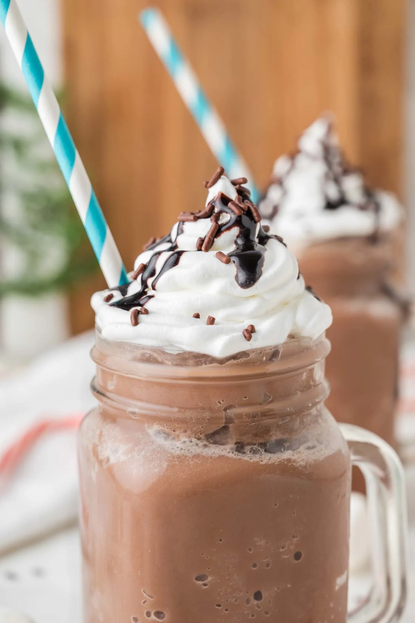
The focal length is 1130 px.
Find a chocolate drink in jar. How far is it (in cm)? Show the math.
Position in the image: (344, 270)
Edge pixels: (309, 127), (389, 442)
Span in the image = sqrt((389 - 309)**2 + (442 - 127)**2) = 325 px
True span ~ 13.9 cm
Depth = focal length * true span / span in the image = 1130 * 13.9 / 325 = 48.3 cm
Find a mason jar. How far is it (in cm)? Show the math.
Position in the image: (360, 330)
Edge pixels: (347, 240), (377, 434)
Span in the image = sqrt((377 - 347)**2 + (434 - 240)**2) = 196 px
True span ~ 8.3 cm
Depth = focal length * true span / span in the image = 1130 * 8.3 / 196 = 47.9 cm
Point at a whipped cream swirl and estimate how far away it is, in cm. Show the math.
Position in the image: (213, 285)
Edge pixels: (91, 304), (297, 272)
Span in the image = sqrt((297 - 91)**2 + (304 - 272)**2) = 208 px
True span ~ 6.3 cm
Depth = focal length * true span / span in the image = 1130 * 6.3 / 208 = 34.2 cm
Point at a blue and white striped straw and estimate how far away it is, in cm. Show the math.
Position in the image: (195, 98)
Edge pixels: (144, 10), (255, 200)
Span in the image = sqrt((255 - 144)**2 + (200 - 10)**2) = 220 px
True span ~ 9.9 cm
Depth = focal length * true span / span in the image = 1130 * 9.9 / 220 = 50.9 cm
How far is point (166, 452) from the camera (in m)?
0.335
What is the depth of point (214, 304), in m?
0.337
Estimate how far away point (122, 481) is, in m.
0.339
